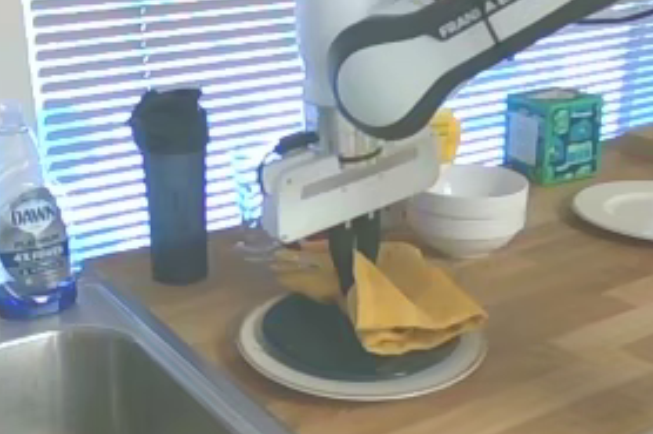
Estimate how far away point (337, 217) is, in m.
0.92
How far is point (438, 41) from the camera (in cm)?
69.2
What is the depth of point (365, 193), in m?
0.92
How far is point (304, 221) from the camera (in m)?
0.90
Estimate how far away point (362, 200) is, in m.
0.93
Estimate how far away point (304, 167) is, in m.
0.88
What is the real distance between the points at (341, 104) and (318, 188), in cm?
15.3
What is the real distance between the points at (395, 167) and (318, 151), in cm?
9.0
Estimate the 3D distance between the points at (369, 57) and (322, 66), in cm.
12.5
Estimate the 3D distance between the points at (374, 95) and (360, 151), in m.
0.15
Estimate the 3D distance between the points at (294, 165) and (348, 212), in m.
0.09
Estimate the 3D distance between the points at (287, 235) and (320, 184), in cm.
5.8
